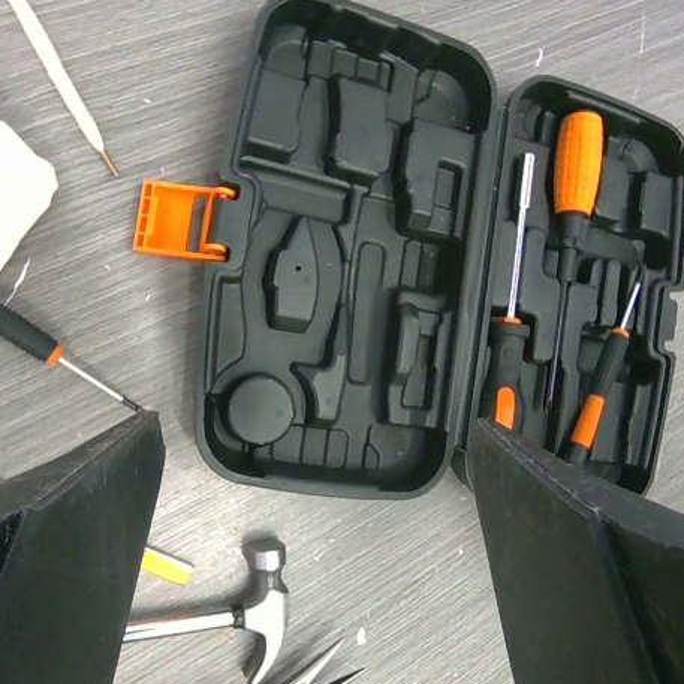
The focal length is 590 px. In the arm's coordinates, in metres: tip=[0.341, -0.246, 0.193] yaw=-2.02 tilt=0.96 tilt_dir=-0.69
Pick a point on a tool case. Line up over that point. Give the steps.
Tool case: at (339, 223)
Where the gripper would land: (215, 403)
Offset right in the image ≈ 0.067 m
Offset up in the image ≈ 0.098 m
Image right, in the arm's axes = (cos(yaw), sin(yaw)) = (cos(-2.02), sin(-2.02)) = (-0.434, -0.901)
Image up, in the arm's axes = (-sin(yaw), cos(yaw)) = (0.901, -0.434)
Move = offset right × image right + offset up × image up = 0.067 × (-0.434, -0.901) + 0.098 × (0.901, -0.434) = (0.059, -0.103) m
Target = tip + move = (0.341, -0.246) + (0.059, -0.103) = (0.400, -0.349) m
Length of the move = √(0.059² + (-0.103)²) = 0.119 m
Already lined up (within 0.02 m)? 0.119 ≥ 0.02, so no
